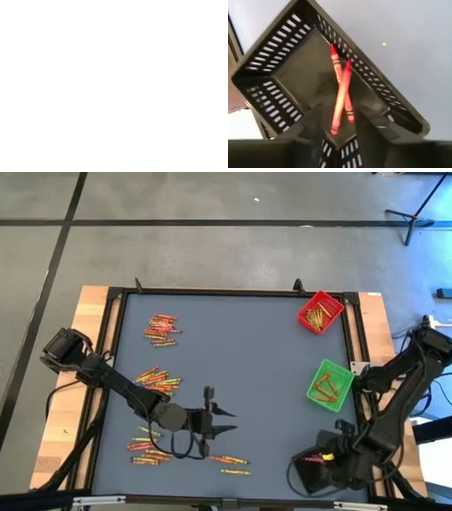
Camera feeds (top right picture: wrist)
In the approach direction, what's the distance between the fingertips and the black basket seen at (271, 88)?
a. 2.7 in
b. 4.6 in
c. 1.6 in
a
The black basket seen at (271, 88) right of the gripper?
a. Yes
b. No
b
